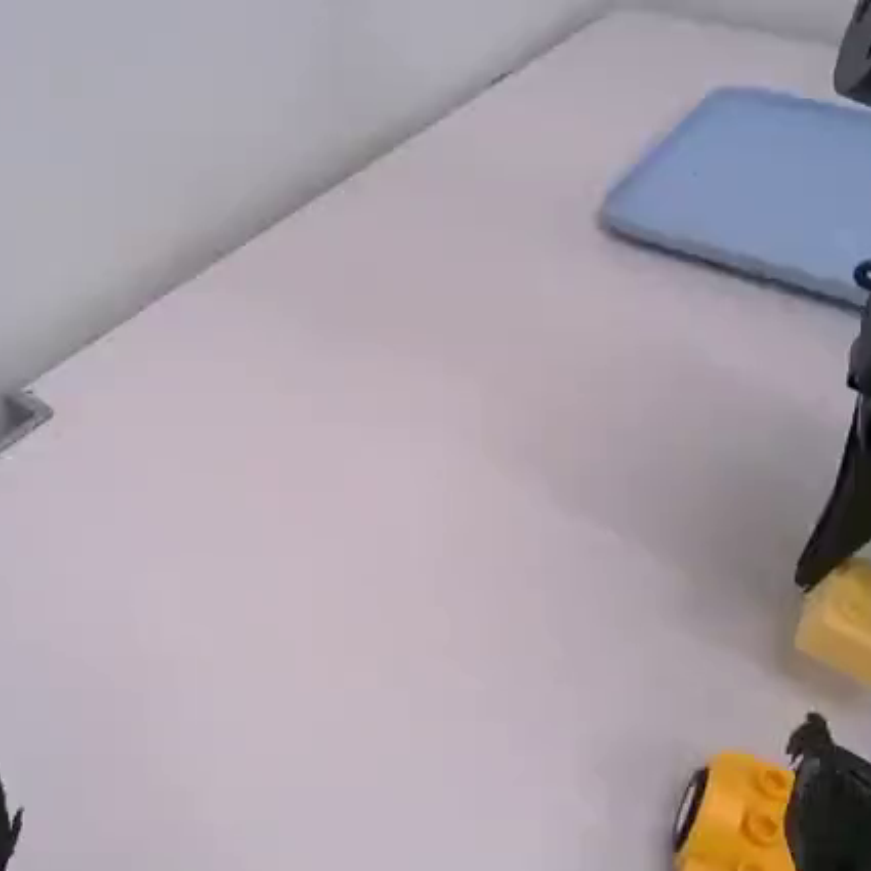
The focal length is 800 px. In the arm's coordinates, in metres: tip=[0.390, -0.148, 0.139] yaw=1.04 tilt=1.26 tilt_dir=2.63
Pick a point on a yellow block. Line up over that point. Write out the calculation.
Yellow block: pixel (863, 626)
Going straight down, the gripper lands: below the image
Error right in the image ≈ 0.154 m
Error up in the image ≈ 0.121 m
Image right, in the arm's axes = (cos(yaw), sin(yaw)) = (cos(1.04), sin(1.04)) = (0.506, 0.862)
Image up, in the arm's axes = (-sin(yaw), cos(yaw)) = (-0.862, 0.506)
Move = error right * image right + error up * image up = 0.154 * (0.506, 0.862) + 0.121 * (-0.862, 0.506) = (-0.026, 0.194) m
New position = tip + move = (0.390, -0.148) + (-0.026, 0.194) = (0.364, 0.046) m
Distance to move = sqrt((-0.026)^2 + 0.194^2) = 0.196 m
Lined up already (within 0.02 m)? 0.196 >= 0.02, so no
